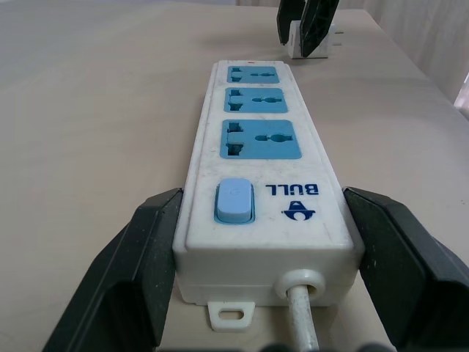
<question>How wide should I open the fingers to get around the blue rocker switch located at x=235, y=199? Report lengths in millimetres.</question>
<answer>11 millimetres or so.</answer>
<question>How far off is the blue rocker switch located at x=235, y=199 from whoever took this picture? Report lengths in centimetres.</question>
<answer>The blue rocker switch located at x=235, y=199 sits about 8.9 centimetres away.</answer>
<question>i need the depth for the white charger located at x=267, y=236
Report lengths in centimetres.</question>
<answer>Close to 8.2 centimetres.</answer>
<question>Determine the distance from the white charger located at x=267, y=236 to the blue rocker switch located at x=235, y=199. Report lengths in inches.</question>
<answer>My estimate is 0.6 inches.</answer>
